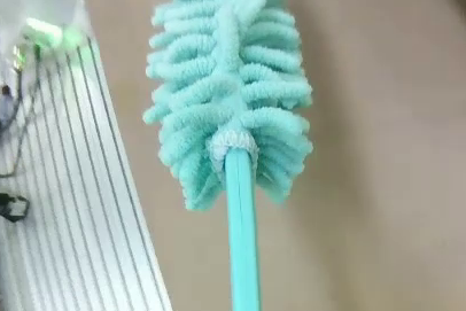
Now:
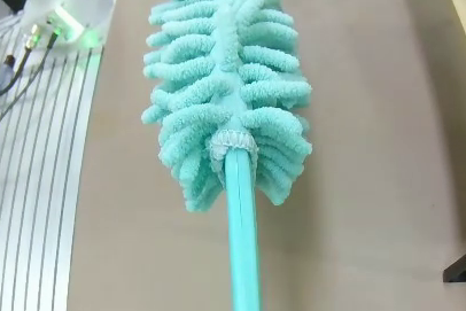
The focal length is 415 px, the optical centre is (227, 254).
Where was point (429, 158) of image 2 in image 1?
[437, 9]
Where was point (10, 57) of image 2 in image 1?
[4, 87]
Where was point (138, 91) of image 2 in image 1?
[144, 54]
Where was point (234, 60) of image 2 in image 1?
moved
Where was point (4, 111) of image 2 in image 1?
[20, 136]
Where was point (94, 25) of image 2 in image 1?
[70, 22]
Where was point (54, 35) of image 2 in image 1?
[36, 46]
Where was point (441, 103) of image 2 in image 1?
out of view
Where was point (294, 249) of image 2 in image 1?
[351, 132]
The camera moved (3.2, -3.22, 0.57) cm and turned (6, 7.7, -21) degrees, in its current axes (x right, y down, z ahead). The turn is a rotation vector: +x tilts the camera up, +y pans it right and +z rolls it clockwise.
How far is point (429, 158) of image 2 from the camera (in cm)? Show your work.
Same point in image 1: (437, 9)
Lens distortion: too large to triangulate
Depth ≈ 38.1 cm
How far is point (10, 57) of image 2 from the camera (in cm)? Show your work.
Same point in image 1: (4, 87)
Lens distortion: too large to triangulate
Depth ≈ 76.7 cm
